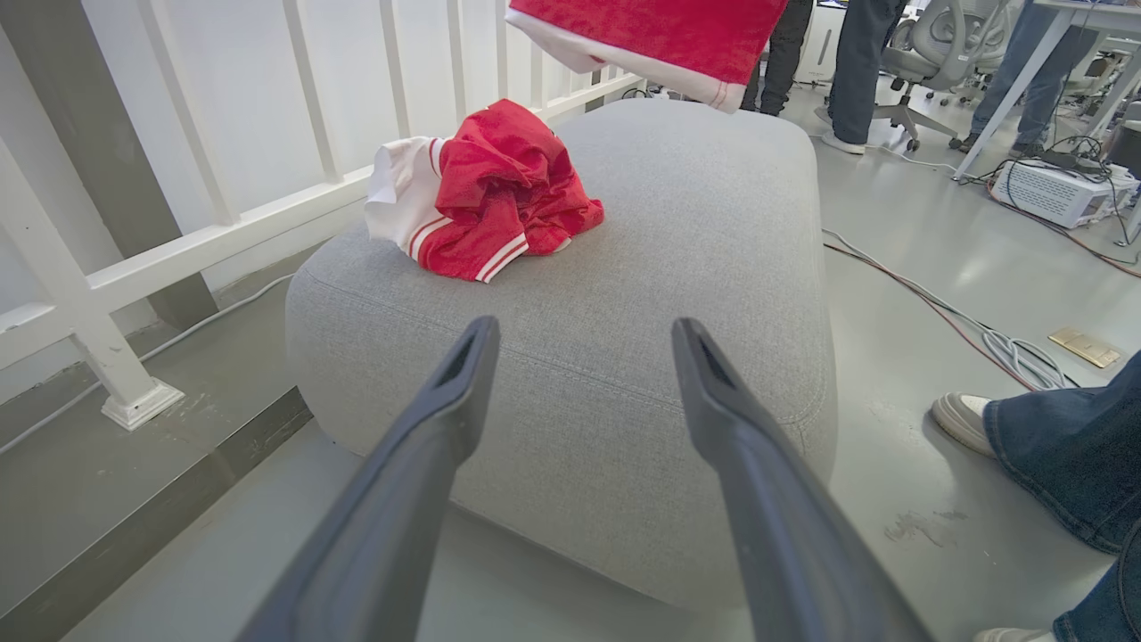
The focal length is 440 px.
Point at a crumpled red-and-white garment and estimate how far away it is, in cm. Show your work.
Pixel: (490, 196)
Edge pixels: (378, 238), (568, 154)
Span in the image = √((568 - 378)² + (238 - 154)²) = 208 px
Physical span ≈ 19.2 cm
Distance from the camera = focal length × physical span / span in the image = 440 × 19.2 / 208 = 40.6 cm
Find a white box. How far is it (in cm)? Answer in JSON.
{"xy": [1052, 193], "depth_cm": 159.7}
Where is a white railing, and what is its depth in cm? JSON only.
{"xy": [223, 232], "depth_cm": 60.8}
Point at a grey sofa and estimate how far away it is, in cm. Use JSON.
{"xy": [678, 268], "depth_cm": 41.2}
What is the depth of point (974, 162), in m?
2.014
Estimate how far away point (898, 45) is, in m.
2.508
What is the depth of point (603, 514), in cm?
36.1
